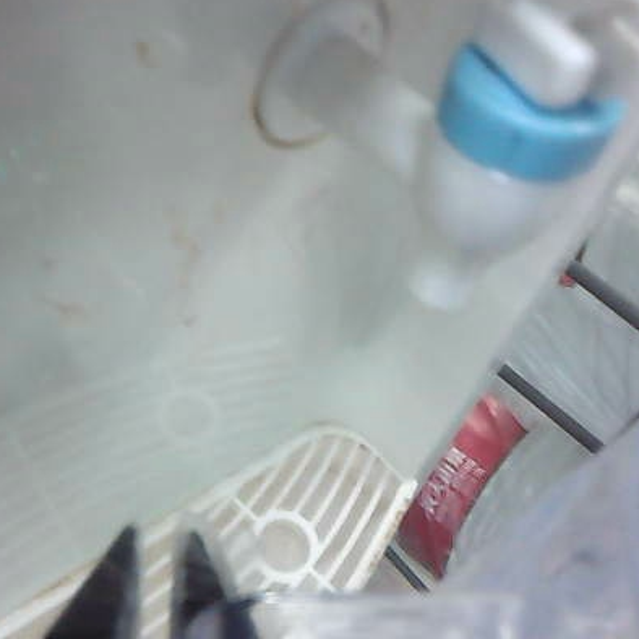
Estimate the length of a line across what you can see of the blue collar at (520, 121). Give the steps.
Real size ≈ 2.3 cm
Opposite edges: (441, 89), (597, 153)
Size in the image = √((597 − 441)² + (153 − 89)²) = 169 px
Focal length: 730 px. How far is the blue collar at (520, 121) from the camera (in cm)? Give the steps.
Depth = focal length × real size / size in the image = 730 × 2.3 / 169 = 9.9 cm
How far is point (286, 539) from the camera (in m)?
0.25
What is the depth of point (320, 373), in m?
0.24
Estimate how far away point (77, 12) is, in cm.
9.9
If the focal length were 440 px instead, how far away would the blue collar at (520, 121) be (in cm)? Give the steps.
Depth = focal length × real size / size in the image = 440 × 2.3 / 169 = 6.0 cm
